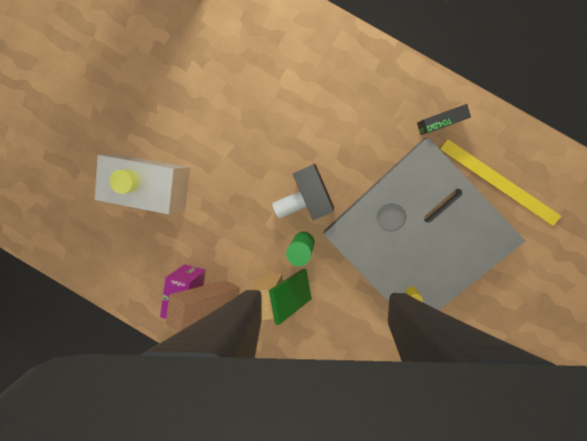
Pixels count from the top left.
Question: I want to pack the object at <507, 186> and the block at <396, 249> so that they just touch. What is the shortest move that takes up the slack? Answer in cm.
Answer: 0.5

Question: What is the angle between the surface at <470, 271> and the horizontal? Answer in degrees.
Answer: 0

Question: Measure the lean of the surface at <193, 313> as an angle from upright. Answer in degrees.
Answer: 28

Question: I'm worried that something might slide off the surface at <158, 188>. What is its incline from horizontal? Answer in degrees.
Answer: 0

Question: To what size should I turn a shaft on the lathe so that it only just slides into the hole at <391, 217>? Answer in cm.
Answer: 3.8

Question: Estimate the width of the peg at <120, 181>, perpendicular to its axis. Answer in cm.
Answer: 3.1

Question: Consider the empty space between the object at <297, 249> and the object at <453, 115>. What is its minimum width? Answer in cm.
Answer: 19.9

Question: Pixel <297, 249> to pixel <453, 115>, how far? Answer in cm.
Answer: 24.8

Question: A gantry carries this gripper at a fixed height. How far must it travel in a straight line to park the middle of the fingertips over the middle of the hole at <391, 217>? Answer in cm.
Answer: 7.5

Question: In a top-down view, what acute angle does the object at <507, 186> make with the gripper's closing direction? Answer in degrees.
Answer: 33

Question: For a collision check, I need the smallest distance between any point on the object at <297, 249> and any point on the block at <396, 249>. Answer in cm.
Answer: 1.8

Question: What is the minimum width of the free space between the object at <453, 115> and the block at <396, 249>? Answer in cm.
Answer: 0.5

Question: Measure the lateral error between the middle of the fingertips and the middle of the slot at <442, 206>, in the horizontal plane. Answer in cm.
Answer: 13.7

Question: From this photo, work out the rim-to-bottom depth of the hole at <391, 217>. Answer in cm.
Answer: 0.7

